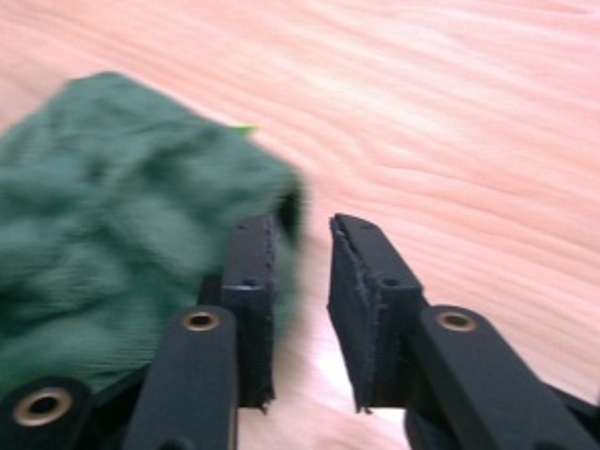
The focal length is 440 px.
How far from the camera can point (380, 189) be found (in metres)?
0.207

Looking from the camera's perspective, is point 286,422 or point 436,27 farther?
point 436,27

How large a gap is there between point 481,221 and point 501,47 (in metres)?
0.125

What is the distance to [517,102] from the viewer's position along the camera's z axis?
230 millimetres

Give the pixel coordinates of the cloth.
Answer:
[67,232]

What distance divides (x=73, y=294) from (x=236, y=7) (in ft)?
0.856

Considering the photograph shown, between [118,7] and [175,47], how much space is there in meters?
0.098

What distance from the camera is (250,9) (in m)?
0.320

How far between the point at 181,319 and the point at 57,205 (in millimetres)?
115

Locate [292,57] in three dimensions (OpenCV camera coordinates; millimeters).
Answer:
(-5, -105, 277)

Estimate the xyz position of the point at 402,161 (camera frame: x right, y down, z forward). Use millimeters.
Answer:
(48, -31, 216)

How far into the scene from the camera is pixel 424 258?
0.603 feet

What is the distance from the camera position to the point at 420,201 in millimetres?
201

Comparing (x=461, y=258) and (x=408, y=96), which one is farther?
(x=408, y=96)

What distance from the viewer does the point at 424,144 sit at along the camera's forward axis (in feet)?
0.722

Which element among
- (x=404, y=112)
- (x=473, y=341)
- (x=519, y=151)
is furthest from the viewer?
(x=404, y=112)

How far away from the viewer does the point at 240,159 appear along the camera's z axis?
16.4 cm

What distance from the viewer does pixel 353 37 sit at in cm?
28.1
